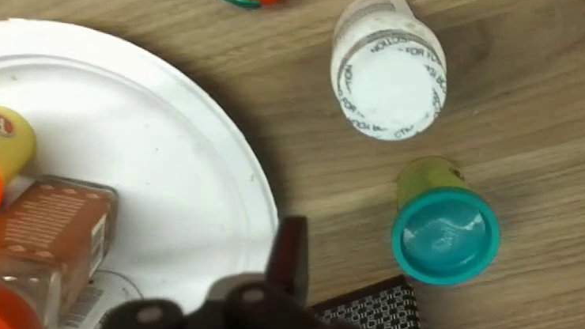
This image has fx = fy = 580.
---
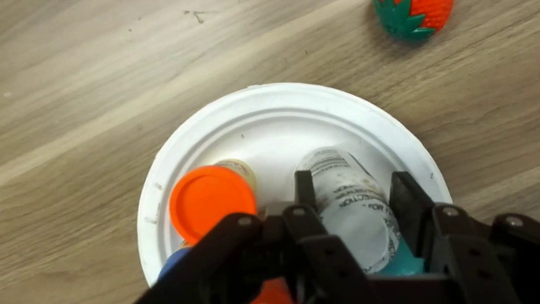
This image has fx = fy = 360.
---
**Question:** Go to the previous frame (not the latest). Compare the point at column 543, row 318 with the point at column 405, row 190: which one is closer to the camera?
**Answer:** the point at column 405, row 190

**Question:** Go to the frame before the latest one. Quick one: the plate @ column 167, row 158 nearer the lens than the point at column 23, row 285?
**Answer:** nope

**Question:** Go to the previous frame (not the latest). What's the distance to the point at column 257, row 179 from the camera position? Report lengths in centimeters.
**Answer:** 29.5 cm

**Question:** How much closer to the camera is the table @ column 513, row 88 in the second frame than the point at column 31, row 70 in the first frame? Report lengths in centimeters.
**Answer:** 6.7 cm

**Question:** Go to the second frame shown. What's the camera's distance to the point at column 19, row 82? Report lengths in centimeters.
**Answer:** 27.1 cm

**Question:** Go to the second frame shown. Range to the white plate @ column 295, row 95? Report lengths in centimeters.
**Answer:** 22.9 cm

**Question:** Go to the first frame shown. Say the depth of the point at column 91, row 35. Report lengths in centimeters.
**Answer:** 27.5 cm

